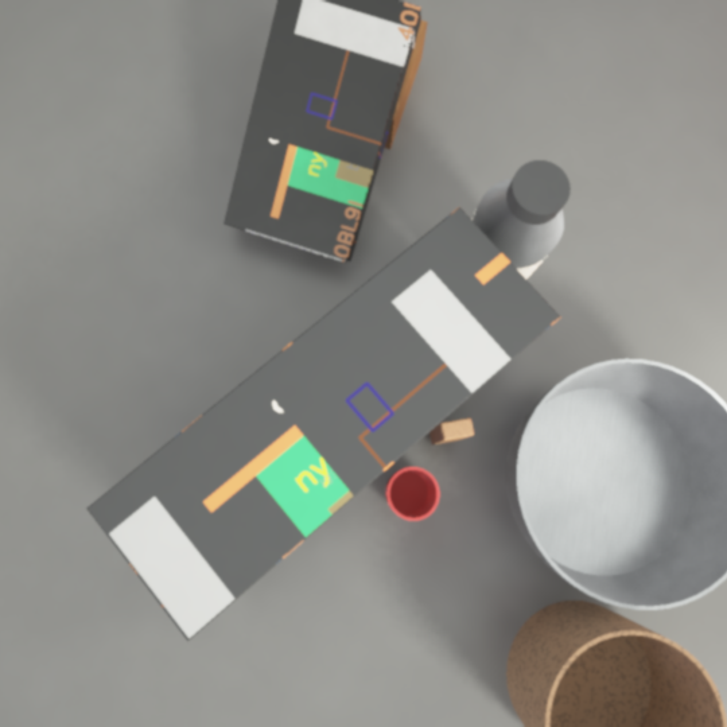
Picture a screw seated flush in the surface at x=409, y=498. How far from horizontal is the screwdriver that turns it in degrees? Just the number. 90
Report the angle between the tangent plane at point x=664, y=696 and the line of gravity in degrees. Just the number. 1
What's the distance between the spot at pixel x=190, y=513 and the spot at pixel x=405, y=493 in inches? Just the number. 6.1
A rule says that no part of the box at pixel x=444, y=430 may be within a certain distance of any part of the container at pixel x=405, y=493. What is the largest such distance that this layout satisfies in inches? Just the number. 0.8
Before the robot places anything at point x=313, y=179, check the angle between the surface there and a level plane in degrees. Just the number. 23
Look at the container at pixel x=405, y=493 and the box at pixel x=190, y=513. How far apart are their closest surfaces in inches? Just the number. 0.3
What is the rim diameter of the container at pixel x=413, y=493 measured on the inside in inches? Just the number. 1.1
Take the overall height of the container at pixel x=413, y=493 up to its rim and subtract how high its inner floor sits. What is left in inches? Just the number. 1.5
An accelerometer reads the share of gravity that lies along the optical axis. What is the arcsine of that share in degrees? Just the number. 80
